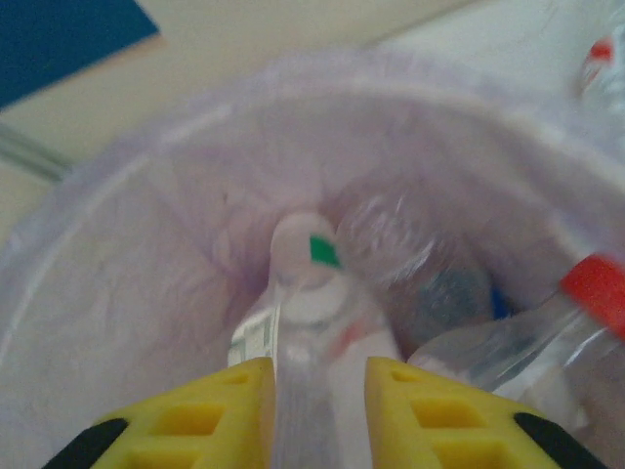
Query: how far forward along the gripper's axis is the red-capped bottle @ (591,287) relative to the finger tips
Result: It's 4.2 centimetres.
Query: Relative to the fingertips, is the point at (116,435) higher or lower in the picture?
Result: The point at (116,435) is lower in the picture.
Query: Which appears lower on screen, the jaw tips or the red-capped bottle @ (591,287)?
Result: In the image, the jaw tips appear lower than the red-capped bottle @ (591,287).
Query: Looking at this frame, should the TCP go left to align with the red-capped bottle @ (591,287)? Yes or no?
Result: no
